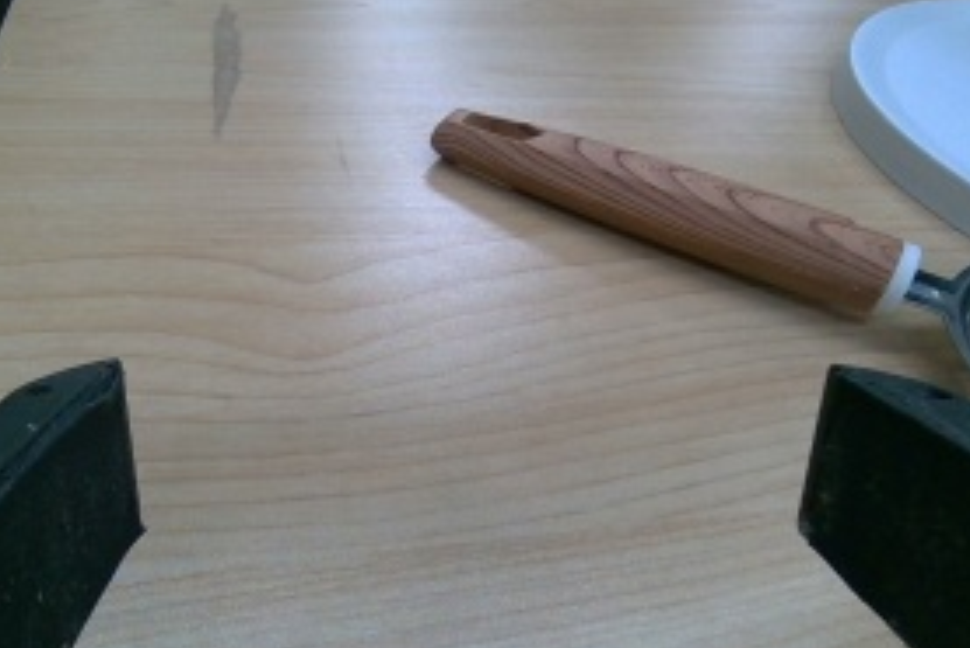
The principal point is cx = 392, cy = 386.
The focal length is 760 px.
With the camera at the origin and axes x right, y down, z forward, what are the coordinates of the wooden handle in millimetres? Answer: (86, -35, 177)
